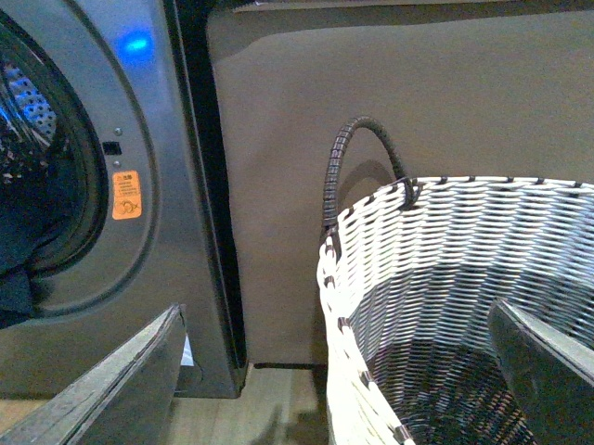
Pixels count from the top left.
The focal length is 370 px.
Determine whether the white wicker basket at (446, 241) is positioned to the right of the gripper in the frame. yes
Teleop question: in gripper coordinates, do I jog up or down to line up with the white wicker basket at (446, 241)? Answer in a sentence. Go down.
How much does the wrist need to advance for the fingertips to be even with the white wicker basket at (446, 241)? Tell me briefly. About 311 millimetres along the axis.
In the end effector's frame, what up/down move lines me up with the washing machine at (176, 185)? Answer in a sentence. It's 100 millimetres down.
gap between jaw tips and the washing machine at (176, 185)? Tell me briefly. 357 millimetres from the fingertips.
